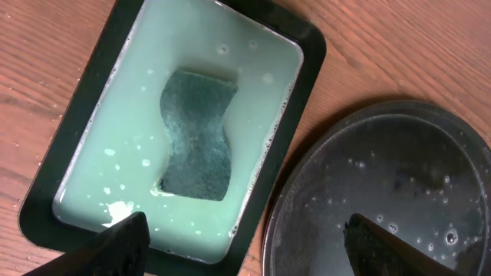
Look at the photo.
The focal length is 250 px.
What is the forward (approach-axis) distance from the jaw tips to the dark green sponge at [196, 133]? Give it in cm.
13.6 cm
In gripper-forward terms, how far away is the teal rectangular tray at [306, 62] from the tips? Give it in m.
0.212 m
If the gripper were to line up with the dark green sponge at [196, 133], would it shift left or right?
Left
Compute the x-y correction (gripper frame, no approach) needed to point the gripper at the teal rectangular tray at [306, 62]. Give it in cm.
6.5 cm right, then 2.7 cm up
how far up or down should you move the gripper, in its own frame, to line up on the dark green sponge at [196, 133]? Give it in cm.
2.5 cm down
